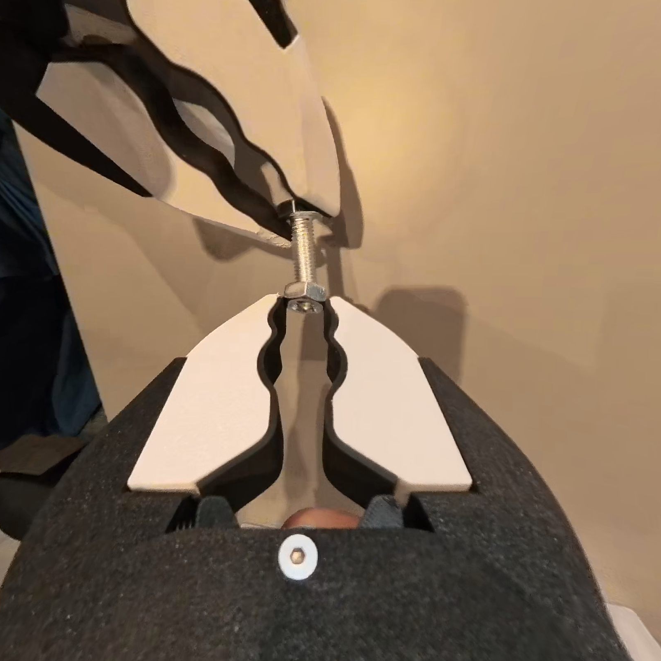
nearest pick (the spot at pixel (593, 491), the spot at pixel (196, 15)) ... the spot at pixel (196, 15)
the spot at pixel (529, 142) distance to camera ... 0.164 m
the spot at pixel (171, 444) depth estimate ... 0.069 m
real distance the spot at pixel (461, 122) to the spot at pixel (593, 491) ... 0.221 m
